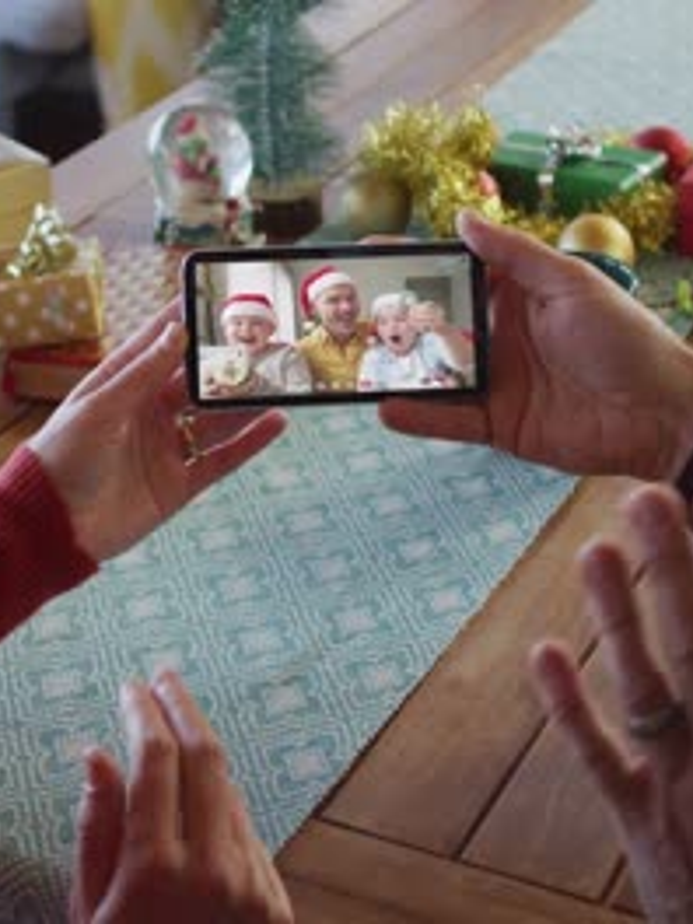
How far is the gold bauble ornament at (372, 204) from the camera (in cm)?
134.9
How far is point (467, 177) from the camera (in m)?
1.350
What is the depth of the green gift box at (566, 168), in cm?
136.4
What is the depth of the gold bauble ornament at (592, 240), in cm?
127.5
